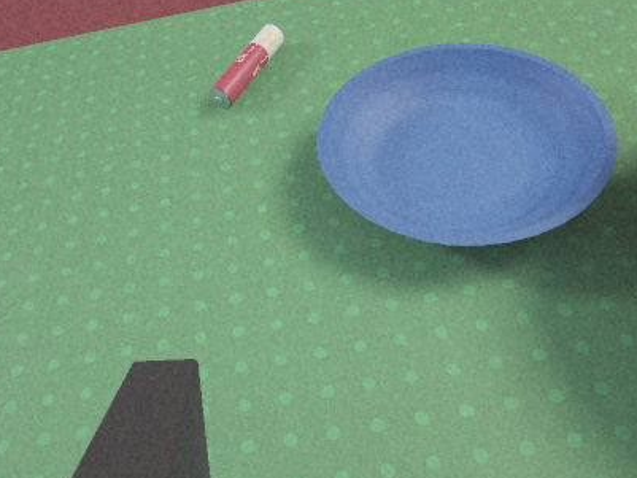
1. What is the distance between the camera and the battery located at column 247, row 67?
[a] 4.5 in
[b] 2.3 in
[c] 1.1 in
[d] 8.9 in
[d] 8.9 in
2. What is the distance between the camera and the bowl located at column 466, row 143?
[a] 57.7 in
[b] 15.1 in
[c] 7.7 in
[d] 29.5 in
[c] 7.7 in
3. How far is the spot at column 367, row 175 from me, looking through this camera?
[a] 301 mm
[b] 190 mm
[b] 190 mm
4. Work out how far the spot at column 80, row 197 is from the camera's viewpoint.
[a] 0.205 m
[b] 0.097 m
[a] 0.205 m
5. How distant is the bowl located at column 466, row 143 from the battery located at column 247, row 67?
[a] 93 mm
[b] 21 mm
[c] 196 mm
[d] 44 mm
[a] 93 mm
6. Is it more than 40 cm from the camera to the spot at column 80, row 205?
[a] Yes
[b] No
[b] No
